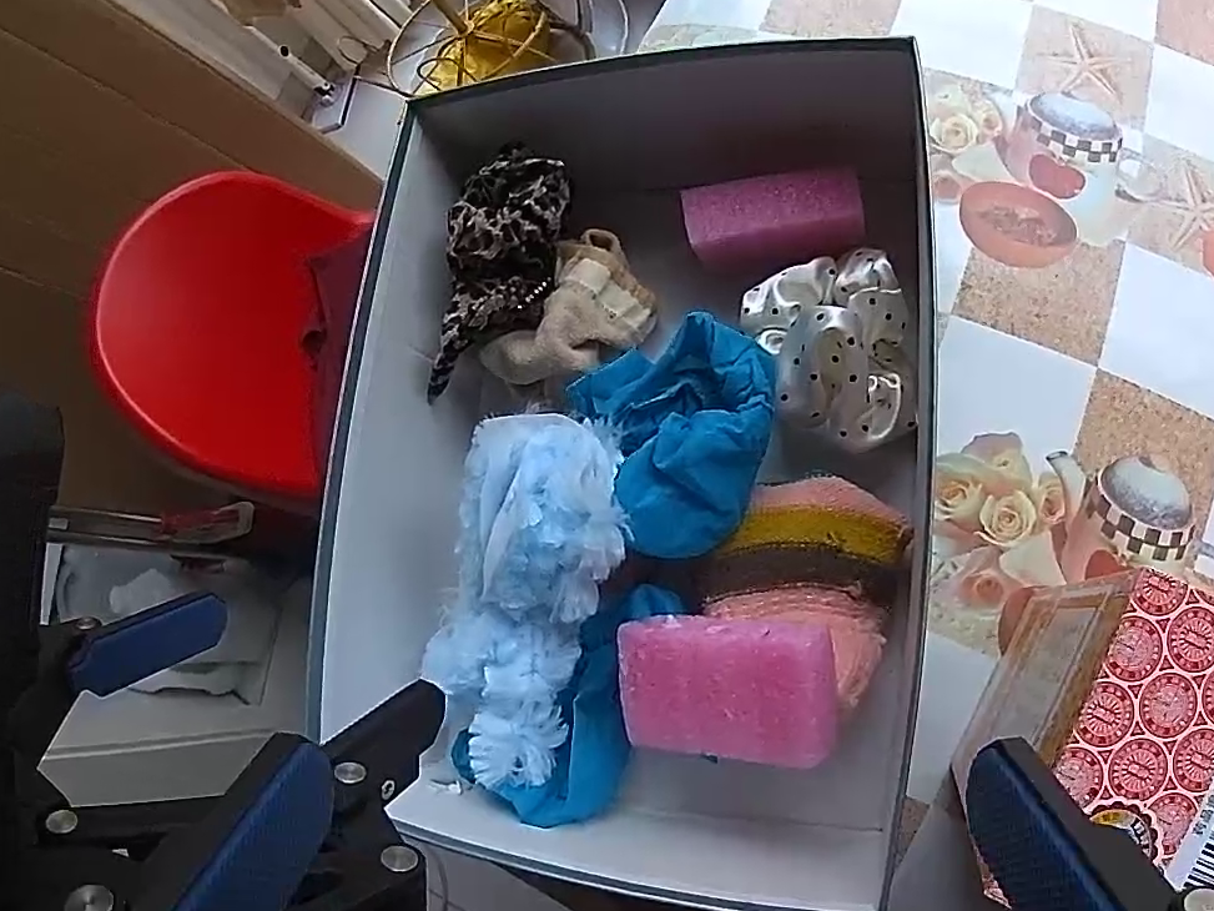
Edge to edge, the blue rag at [689, 413] spans 55 mm.
The camera is separated from the blue rag at [689, 413] by 270 mm.
Between the red patterned carton and the pink sponge at [738, 689], the nearer to the camera turns out to be the red patterned carton.
